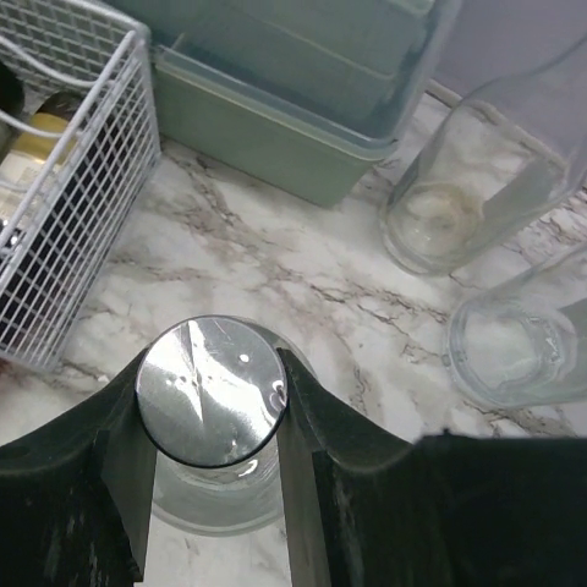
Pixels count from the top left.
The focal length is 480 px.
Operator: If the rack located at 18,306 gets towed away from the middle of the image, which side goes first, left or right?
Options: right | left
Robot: left
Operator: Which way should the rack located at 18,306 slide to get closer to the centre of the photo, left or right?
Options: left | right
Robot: right
